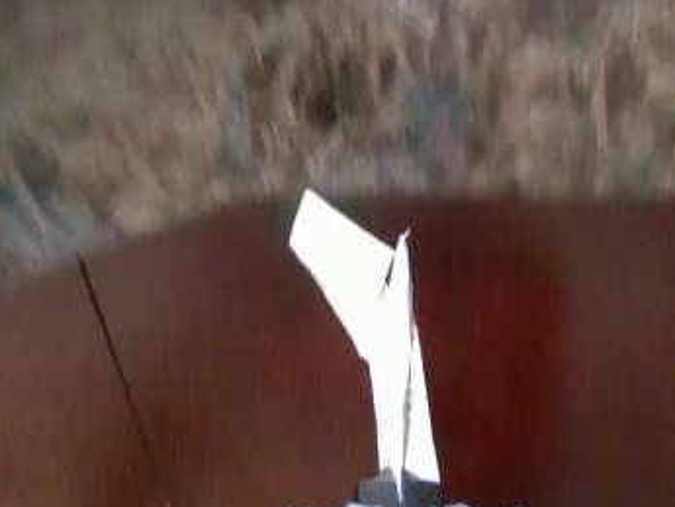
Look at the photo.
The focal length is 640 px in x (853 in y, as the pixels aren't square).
Query: the depth at the spot at pixel (302, 347)? A rough figure will do. Write numbers in words.
Result: fifty-four centimetres
Query: At what distance from the camera does the spot at pixel (449, 431) appear? A rough figure will do. Write numbers in words.
Result: fifty-six centimetres
Query: Between the spot at pixel (449, 431) and the spot at pixel (8, 437), what's the distance? A rough figure will do. Write numbers in words.
Result: forty-six centimetres
